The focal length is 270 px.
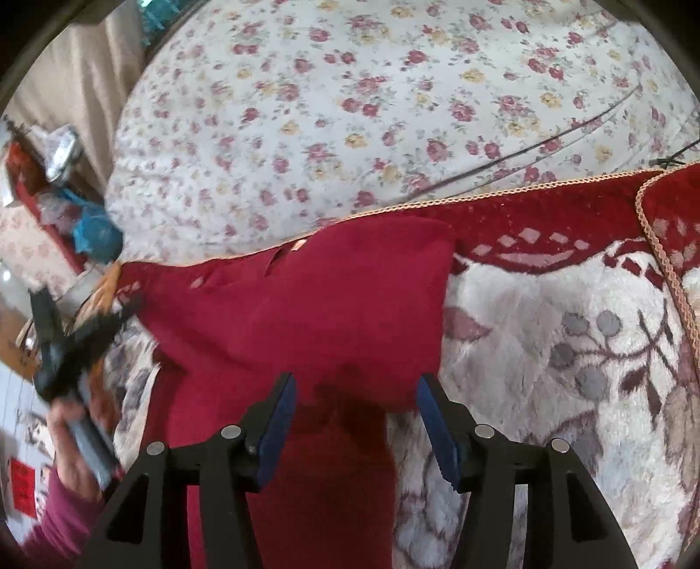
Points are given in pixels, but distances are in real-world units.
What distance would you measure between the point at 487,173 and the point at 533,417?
266 millimetres

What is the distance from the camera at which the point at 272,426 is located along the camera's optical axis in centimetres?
8.3

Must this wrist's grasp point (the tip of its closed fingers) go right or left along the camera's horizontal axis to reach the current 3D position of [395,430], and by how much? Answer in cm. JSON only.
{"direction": "right", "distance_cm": 2.7}

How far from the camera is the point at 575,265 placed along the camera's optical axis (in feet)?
0.58

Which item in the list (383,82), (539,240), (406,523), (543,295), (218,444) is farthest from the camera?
(383,82)

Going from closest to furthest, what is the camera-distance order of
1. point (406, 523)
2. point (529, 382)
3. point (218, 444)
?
1. point (218, 444)
2. point (406, 523)
3. point (529, 382)

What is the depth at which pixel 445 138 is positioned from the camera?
0.833 ft

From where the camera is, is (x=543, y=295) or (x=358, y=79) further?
(x=358, y=79)

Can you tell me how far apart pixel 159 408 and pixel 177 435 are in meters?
0.07

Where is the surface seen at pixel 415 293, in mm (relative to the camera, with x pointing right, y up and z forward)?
(49, 13, 206)

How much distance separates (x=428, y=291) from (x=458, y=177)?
0.574 feet

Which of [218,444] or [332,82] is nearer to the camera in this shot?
[218,444]

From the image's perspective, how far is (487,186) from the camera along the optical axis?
0.27 m

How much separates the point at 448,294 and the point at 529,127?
0.23 m

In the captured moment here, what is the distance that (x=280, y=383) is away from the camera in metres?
0.10

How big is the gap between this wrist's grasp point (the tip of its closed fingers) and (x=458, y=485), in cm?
7.4

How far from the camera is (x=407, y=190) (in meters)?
0.31

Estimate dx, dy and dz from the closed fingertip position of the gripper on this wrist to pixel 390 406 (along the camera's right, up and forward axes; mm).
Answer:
(24, -27, 40)

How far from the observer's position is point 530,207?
0.24 metres

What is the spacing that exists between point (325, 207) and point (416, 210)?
12.9 cm

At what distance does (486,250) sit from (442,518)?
0.23 metres

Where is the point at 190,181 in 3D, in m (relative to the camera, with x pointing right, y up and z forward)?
(-0.329, 0.263, 0.430)

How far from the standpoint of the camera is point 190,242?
1.615 ft

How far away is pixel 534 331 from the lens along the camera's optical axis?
6.41 inches

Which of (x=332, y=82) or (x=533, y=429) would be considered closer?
(x=533, y=429)

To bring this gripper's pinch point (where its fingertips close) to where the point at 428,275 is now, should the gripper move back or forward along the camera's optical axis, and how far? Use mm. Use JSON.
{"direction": "forward", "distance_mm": 86}

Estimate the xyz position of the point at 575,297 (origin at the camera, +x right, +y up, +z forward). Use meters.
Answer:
(0.177, 0.010, 0.160)
